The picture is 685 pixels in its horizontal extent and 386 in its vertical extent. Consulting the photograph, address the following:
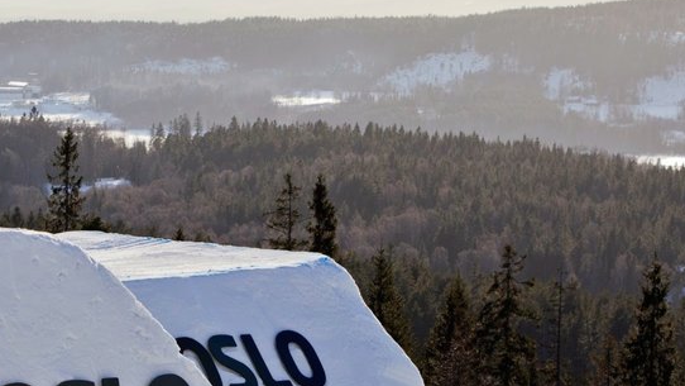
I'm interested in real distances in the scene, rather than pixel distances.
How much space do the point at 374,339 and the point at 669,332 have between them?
121 ft

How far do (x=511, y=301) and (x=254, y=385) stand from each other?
38211 mm

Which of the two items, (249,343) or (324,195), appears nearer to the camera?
(249,343)

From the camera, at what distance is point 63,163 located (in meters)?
65.6

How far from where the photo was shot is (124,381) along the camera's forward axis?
13199mm

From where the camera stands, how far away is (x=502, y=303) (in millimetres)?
59909

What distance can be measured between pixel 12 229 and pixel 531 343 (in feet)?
168

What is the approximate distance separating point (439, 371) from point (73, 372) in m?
43.7

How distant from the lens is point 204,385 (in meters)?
13.6

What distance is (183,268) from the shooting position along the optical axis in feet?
77.0

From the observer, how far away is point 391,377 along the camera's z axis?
24134mm

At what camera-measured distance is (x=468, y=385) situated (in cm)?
5700

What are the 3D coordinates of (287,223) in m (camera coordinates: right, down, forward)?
(-2.36, 1.31, 61.91)

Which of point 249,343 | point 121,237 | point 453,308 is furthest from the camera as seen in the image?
point 453,308

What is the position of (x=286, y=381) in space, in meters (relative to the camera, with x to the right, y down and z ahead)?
(-0.88, 2.95, 22.56)

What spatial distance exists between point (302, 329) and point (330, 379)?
3.11 feet

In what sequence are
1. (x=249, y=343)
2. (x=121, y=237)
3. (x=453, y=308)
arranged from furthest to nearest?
1. (x=453, y=308)
2. (x=121, y=237)
3. (x=249, y=343)

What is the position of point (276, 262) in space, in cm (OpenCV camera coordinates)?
(-113, 119, 2462)

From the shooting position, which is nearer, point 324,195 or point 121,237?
point 121,237

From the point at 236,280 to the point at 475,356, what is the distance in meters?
36.5

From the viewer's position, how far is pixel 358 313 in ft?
81.4

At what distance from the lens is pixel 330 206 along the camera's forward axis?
61808mm

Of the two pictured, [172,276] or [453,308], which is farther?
[453,308]
